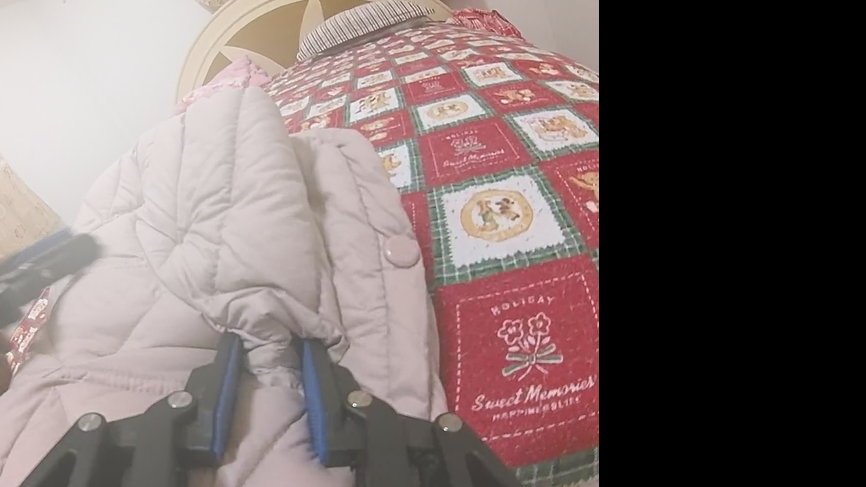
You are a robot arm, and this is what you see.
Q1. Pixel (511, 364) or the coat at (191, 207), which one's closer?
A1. Pixel (511, 364)

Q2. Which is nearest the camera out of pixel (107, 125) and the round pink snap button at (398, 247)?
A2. The round pink snap button at (398, 247)

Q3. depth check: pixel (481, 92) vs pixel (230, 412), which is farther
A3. Pixel (481, 92)

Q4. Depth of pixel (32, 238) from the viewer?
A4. 1.227 m

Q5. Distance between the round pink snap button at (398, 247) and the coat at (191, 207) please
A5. 0.090 m

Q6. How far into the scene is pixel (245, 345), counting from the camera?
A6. 0.107 m

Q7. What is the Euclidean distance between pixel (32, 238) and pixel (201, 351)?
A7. 1.842 m

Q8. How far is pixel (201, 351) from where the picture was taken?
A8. 0.121 m

